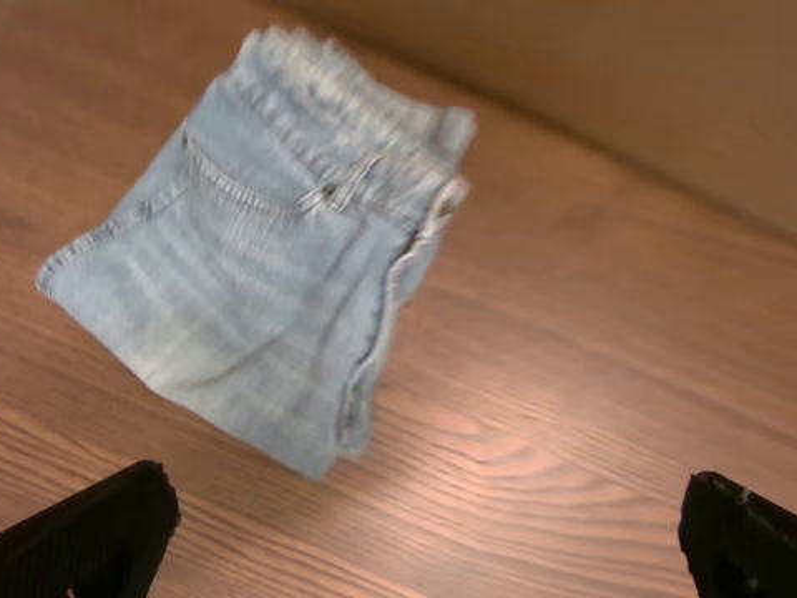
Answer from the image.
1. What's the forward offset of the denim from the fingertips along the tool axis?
10.3in
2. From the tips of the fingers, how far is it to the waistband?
12.8in
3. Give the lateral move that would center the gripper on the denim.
4.8in to the left
